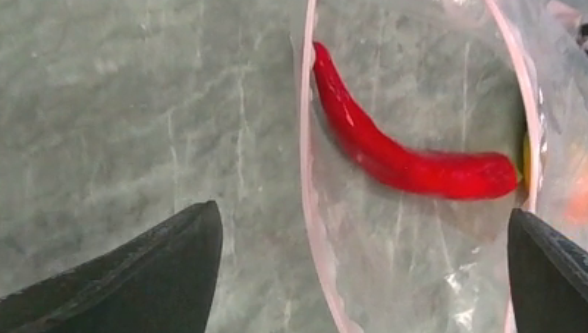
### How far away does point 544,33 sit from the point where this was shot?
~376 millimetres

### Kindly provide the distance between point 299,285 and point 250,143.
~65 millimetres

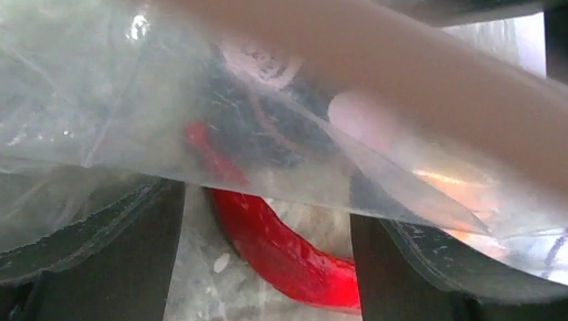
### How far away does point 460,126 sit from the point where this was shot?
~167 millimetres

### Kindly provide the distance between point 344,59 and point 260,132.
~43 millimetres

